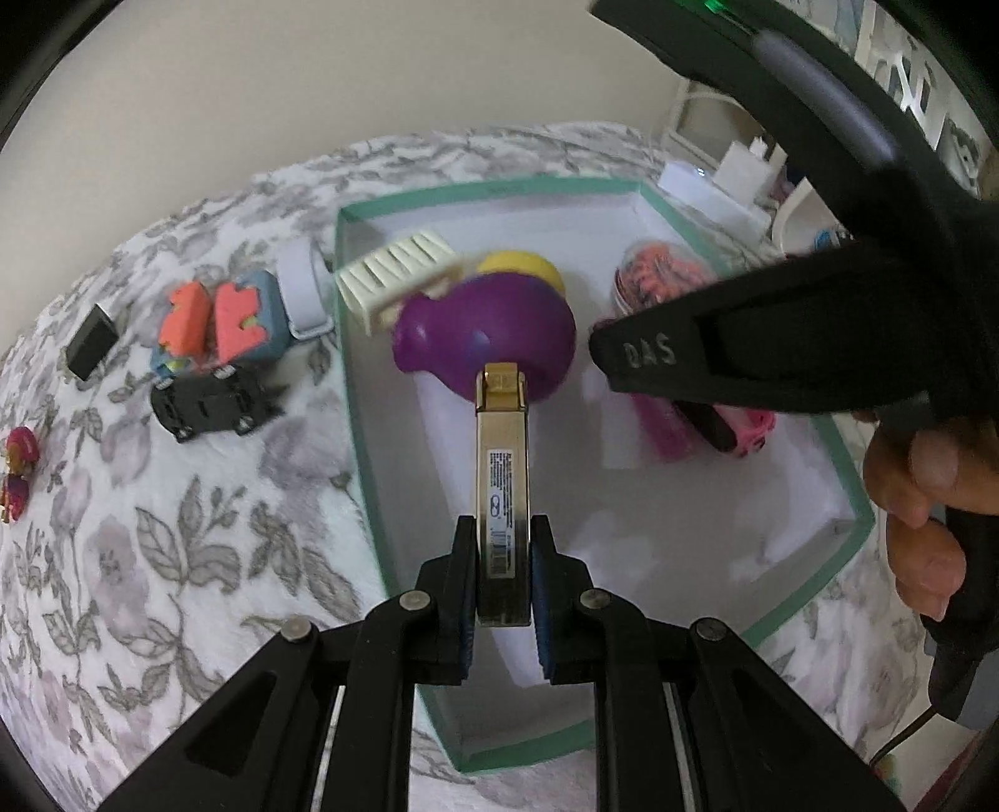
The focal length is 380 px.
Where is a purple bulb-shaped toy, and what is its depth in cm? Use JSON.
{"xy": [494, 316], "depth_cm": 13.1}
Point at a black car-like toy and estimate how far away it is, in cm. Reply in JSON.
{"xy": [223, 398], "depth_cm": 14.6}
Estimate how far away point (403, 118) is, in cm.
32.4
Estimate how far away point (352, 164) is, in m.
0.29
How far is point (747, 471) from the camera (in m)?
0.17
